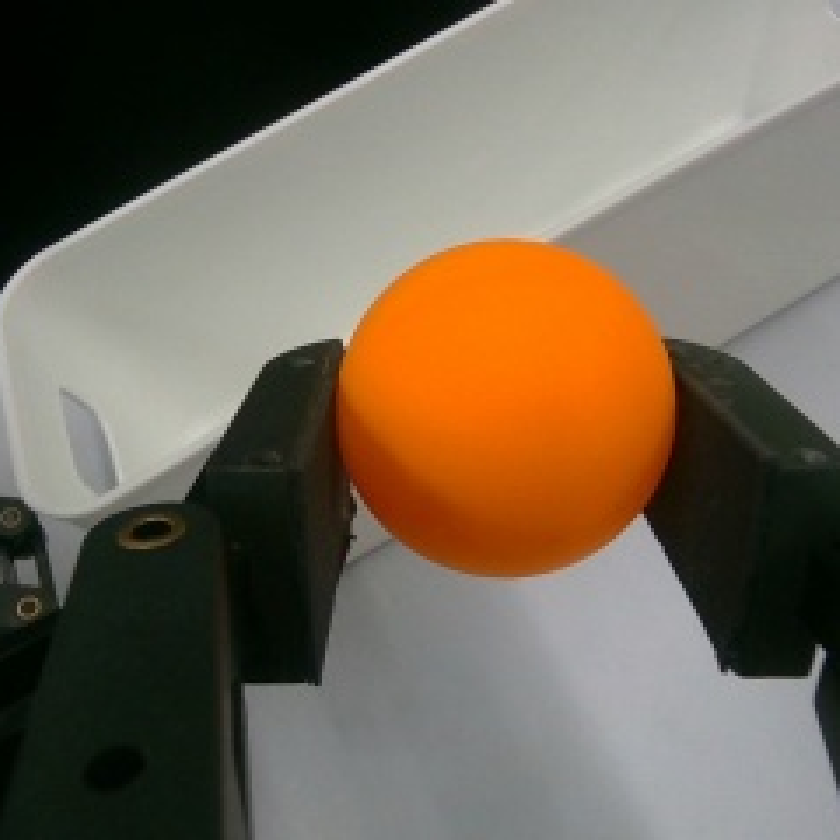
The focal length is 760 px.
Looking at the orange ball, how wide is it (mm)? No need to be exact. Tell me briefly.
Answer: Roughly 42 mm.
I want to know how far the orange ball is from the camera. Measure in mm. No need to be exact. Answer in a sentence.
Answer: Its depth is about 85 mm.
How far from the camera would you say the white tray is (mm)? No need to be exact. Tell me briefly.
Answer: 265 mm from the camera.
